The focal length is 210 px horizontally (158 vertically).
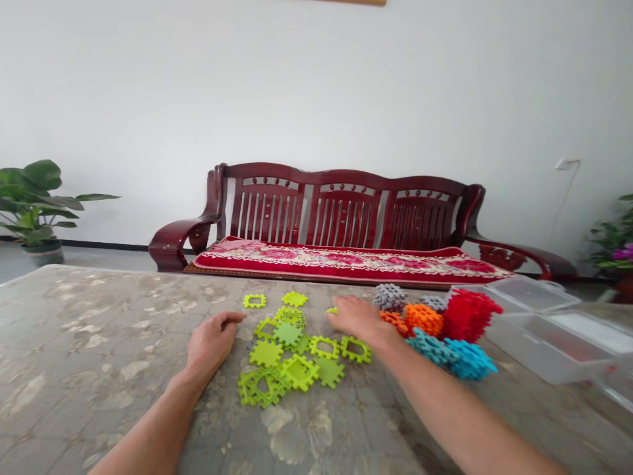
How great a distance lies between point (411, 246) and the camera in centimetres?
151.8

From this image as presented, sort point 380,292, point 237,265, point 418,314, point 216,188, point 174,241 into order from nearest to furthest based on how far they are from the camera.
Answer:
1. point 418,314
2. point 380,292
3. point 174,241
4. point 237,265
5. point 216,188

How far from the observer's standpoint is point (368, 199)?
138.4cm

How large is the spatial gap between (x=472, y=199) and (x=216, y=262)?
1618 mm

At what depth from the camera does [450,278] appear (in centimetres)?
106.0

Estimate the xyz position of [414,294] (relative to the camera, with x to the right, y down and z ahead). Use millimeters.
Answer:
(277, 216, 640)

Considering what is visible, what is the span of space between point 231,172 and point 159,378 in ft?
4.140

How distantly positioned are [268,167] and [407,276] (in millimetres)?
1092

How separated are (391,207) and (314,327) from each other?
3.960 feet

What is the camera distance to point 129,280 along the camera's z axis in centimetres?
51.0

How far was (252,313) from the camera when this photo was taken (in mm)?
459

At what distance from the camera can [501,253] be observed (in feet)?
4.229

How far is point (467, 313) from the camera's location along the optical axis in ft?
1.377

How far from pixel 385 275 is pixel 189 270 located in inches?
33.96

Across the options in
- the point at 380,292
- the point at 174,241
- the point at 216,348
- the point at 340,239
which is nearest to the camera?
the point at 216,348

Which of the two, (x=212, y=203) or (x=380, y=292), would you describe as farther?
(x=212, y=203)

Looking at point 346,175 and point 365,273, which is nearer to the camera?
point 365,273

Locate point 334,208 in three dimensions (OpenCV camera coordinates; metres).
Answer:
(0.108, -0.248, 1.371)

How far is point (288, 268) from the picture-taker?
0.913 m

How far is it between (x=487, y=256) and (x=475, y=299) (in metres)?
1.184

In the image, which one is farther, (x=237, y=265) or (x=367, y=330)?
(x=237, y=265)

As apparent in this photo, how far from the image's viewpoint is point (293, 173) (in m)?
1.259

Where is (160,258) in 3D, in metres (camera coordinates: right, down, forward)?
(-0.643, 0.117, 0.790)
